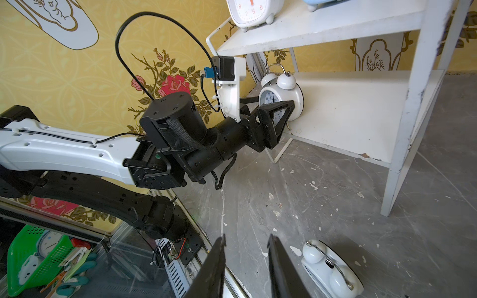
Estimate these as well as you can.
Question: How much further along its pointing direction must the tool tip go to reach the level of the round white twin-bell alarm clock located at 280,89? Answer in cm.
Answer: 26 centimetres from the fingertips.

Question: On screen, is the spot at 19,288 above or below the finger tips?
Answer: The spot at 19,288 appears below the finger tips in the photo.

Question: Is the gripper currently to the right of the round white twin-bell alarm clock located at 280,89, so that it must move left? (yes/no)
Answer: No.

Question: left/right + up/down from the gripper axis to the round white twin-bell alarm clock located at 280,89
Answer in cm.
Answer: Move 7 centimetres right and 4 centimetres up.

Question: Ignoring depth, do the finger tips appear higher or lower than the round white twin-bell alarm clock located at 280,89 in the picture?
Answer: In the picture, the finger tips appear lower than the round white twin-bell alarm clock located at 280,89.

